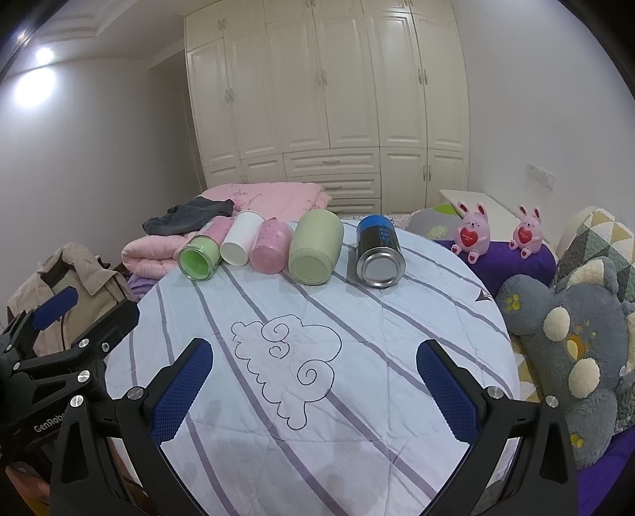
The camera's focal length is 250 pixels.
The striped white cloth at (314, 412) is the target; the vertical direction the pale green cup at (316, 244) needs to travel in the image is down.
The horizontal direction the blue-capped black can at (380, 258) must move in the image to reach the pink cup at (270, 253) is left.
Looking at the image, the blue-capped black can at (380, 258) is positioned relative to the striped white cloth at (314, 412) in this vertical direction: up.
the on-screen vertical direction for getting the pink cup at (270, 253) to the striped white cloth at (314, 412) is down
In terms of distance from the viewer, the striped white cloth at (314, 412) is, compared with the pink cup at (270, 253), closer.
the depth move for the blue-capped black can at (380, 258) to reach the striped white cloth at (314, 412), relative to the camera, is closer
